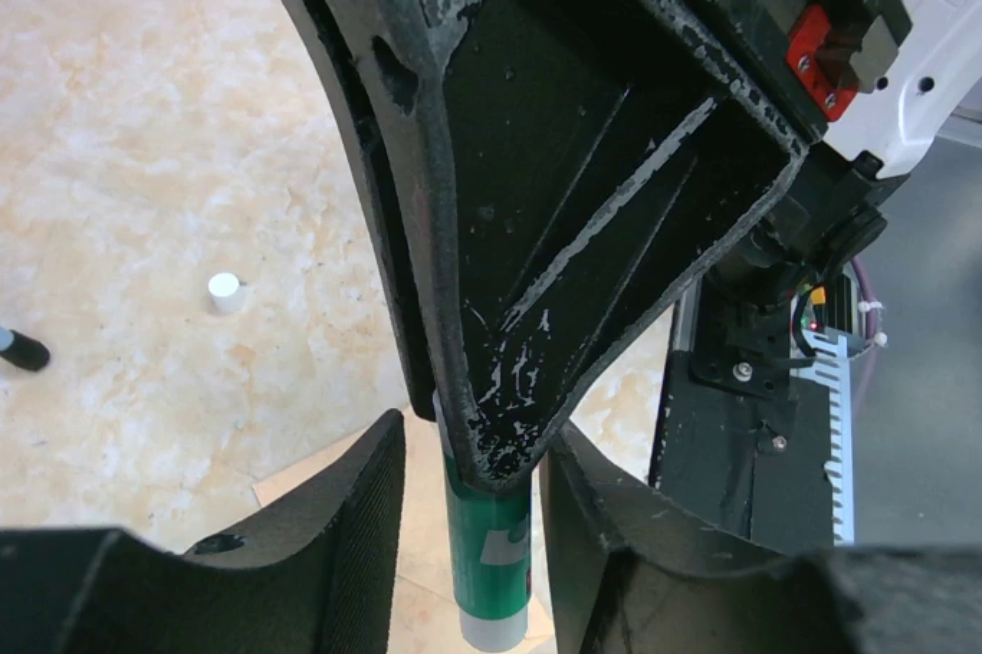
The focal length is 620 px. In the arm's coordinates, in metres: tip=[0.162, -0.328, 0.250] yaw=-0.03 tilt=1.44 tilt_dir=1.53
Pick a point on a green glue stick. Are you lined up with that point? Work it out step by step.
Green glue stick: pixel (486, 516)
Where the gripper would land if lowered vertically: (472, 425)
Error right in the image ≈ 0.003 m
Error up in the image ≈ -0.026 m
Image right, in the arm's axes = (cos(yaw), sin(yaw)) = (cos(-0.03), sin(-0.03)) = (1.000, -0.030)
Image up, in the arm's axes = (-sin(yaw), cos(yaw)) = (0.030, 1.000)
Move = error right × image right + error up × image up = 0.003 × (1.000, -0.030) + (-0.026) × (0.030, 1.000) = (0.002, -0.026) m
Goal = tip + move = (0.162, -0.328) + (0.002, -0.026) = (0.164, -0.354) m
Distance to move = √(0.002² + (-0.026)²) = 0.026 m
Lined up (within 0.02 m)? 0.026 ≥ 0.02, so no
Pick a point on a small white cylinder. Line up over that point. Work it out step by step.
Small white cylinder: pixel (227, 293)
Where the gripper would land if lowered vertically: (472, 425)
Error right in the image ≈ -0.149 m
Error up in the image ≈ 0.185 m
Image right, in the arm's axes = (cos(yaw), sin(yaw)) = (cos(-0.03), sin(-0.03)) = (1.000, -0.030)
Image up, in the arm's axes = (-sin(yaw), cos(yaw)) = (0.030, 1.000)
Move = error right × image right + error up × image up = -0.149 × (1.000, -0.030) + 0.185 × (0.030, 1.000) = (-0.143, 0.189) m
Goal = tip + move = (0.162, -0.328) + (-0.143, 0.189) = (0.019, -0.139) m
Distance to move = √((-0.143)² + 0.189²) = 0.237 m
Already lined up (within 0.02 m)? 0.237 ≥ 0.02, so no
